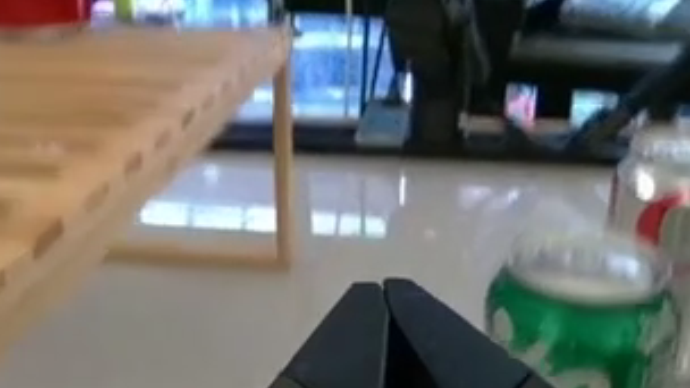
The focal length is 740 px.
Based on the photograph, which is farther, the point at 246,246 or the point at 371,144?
the point at 371,144

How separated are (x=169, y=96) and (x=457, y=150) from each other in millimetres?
519

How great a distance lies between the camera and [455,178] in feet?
2.385

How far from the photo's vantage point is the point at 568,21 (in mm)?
1219

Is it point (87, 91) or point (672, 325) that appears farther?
point (87, 91)

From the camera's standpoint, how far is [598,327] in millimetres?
242

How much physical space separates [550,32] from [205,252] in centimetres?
82.1

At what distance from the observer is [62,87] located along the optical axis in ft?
0.998

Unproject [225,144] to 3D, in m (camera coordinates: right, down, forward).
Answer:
(-0.134, -0.056, 0.816)

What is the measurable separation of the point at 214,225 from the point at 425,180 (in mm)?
221

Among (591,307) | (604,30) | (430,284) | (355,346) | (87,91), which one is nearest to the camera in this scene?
(355,346)

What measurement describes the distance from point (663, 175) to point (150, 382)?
289 millimetres

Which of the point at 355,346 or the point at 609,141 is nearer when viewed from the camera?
the point at 355,346

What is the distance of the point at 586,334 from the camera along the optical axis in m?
0.243

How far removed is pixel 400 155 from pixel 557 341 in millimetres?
549

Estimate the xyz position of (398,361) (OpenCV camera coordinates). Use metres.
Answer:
(0.006, 0.019, 0.085)

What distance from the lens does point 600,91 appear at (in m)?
1.077

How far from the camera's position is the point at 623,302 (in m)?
0.244

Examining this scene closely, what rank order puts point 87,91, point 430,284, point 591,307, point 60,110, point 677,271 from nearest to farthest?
point 591,307, point 60,110, point 87,91, point 677,271, point 430,284

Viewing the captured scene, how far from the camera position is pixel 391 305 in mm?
96

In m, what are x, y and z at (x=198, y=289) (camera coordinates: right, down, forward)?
(-0.102, 0.066, 0.502)

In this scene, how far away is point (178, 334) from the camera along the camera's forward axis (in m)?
0.446

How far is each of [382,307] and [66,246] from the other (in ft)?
0.364
